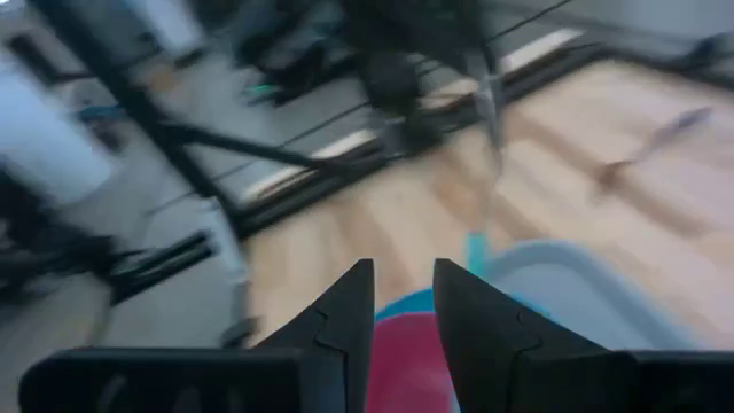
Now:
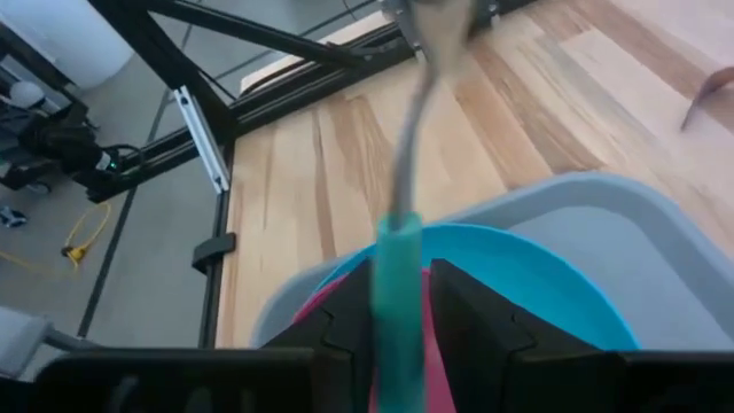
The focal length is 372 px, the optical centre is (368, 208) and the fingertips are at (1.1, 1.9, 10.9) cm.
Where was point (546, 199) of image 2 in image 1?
[514, 260]
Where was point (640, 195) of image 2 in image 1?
[576, 250]
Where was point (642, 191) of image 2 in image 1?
[576, 247]
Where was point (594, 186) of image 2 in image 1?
[546, 248]
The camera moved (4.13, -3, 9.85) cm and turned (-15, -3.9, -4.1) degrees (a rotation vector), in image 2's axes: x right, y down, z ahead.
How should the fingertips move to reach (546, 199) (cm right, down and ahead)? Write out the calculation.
Same point in image 1: (514, 260)
Lens distortion: small
Without the rotation = (514, 260) rotated by (15, 3.9, 4.1) degrees = (542, 174)
Parallax in y = 174 − 199 = -25 px
Pixels from centre = 174 − 208 = -34 px
Depth = (focal length × move down − pixels from centre × move ahead) / parallax = (372 × (-3) − (-34) × 9.85) / (-25) = (-1116 − (-334.9)) / (-25) = -781.1 / (-25) = 31.2 cm
Right of the camera = (x − centre x) × depth / focal length = (546 − 368) × 31.2 / 372 = 14.9 cm
Down from the camera = (y − centre y) × depth / focal length = (199 − 208) × 31.2 / 372 = -0.8 cm
Offset = (right, down, depth) − fingertips = (14.9, -0.8, 31.2) − (1.1, 1.9, 10.9) = (13.8, -2.7, 20.3) cm
Between the fingers? no
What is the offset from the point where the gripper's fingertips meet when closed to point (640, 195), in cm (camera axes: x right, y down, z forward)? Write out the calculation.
Same point in image 1: (576, 250)
Lens distortion: small
Without the rotation = (576, 250) rotated by (15, 3.9, 4.1) degrees = (610, 168)
Parallax in x = 610 − 640 = -30 px
Pixels from centre = 610 − 368 = 242 px
Depth = (focal length × move right − pixels from centre × move ahead) / parallax = (372 × 4.13 − 242 × 9.85) / (-30) = (1536.36 − 2383.7) / (-30) = -847.34 / (-30) = 28.2 cm
Right of the camera ≈ 20.9 cm
Down from the camera ≈ -1.0 cm
Offset = (right, down, depth) − fingertips = (20.9, -1.0, 28.2) − (1.1, 1.9, 10.9) = (19.8, -2.9, 17.3) cm
Between the fingers? no
